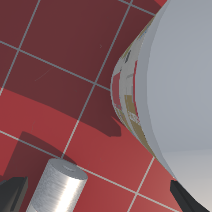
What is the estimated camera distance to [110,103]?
173 mm

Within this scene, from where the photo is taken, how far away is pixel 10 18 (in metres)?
0.17

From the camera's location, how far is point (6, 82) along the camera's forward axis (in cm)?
16.9

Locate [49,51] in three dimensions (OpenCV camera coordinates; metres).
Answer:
(-0.036, -0.035, 0.169)

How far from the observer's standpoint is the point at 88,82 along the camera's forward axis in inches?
6.75

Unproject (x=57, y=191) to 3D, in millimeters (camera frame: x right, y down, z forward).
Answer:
(-27, 48, 148)

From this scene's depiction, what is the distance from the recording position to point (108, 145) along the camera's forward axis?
0.572 feet

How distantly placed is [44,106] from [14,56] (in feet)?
0.12

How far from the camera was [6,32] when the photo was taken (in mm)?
167

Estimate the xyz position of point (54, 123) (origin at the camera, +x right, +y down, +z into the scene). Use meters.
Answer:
(-0.033, 0.011, 0.172)

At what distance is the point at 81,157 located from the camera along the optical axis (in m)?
0.17

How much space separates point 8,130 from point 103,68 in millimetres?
74

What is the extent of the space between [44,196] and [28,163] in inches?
1.21

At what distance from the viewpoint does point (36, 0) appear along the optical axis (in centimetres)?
16.7

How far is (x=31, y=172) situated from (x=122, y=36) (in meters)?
0.11

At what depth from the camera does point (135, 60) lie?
0.258ft
